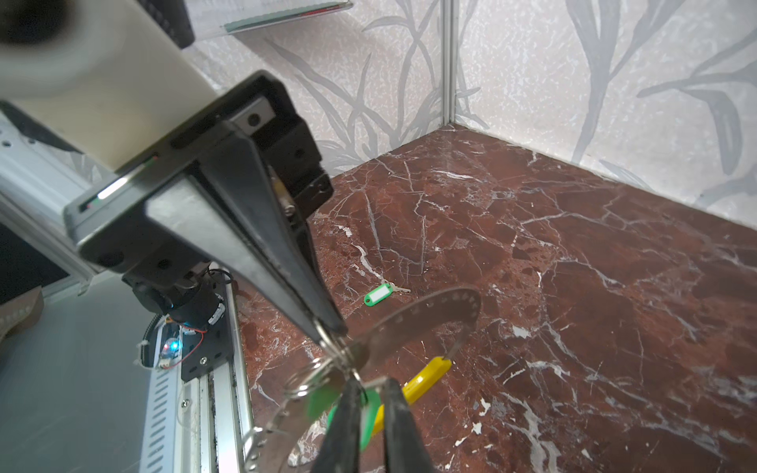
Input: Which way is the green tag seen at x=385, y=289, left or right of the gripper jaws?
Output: My answer: right.
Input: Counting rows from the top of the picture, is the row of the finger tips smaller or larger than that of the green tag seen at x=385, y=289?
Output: The row number is larger for the finger tips.
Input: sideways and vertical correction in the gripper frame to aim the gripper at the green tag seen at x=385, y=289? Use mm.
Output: The gripper should go 30 mm right and 171 mm down.
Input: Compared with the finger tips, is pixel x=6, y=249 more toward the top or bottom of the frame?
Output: Pixel x=6, y=249 is closer to the top edge than the finger tips.
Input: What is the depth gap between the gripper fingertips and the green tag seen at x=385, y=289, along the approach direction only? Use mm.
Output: About 281 mm, forward only.
